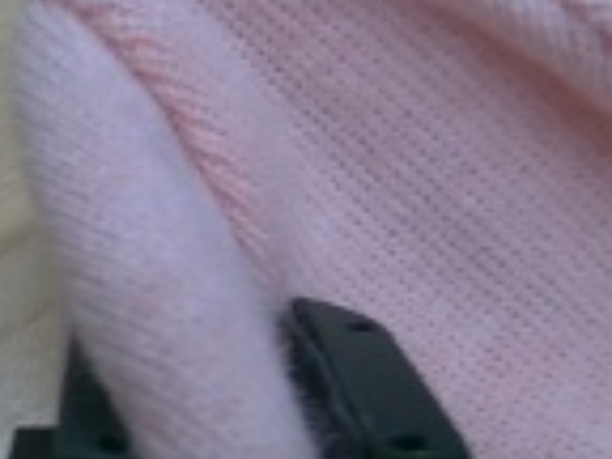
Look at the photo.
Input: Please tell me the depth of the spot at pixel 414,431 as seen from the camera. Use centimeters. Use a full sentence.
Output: The estimated depth of the spot at pixel 414,431 from the camera is 8.1cm.
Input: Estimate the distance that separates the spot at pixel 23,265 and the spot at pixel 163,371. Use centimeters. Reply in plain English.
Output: Straight-line distance, the spot at pixel 23,265 to the spot at pixel 163,371: 6.0cm.
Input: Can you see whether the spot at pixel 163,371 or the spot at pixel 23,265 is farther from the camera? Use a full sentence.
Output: Looking at the spot at pixel 163,371 and the spot at pixel 23,265, the one further back is the spot at pixel 23,265.
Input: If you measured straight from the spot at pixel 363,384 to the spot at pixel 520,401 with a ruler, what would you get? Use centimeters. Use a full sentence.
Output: The vector from the spot at pixel 363,384 to the spot at pixel 520,401 has a length of 4.0cm.
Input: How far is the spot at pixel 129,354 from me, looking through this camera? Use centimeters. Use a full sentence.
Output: In camera coordinates, the spot at pixel 129,354 has a depth of 8.0cm.
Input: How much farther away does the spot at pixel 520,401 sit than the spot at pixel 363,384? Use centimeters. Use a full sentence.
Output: From the viewpoint, the spot at pixel 520,401 is farther than the spot at pixel 363,384 by approximately 3.3cm.
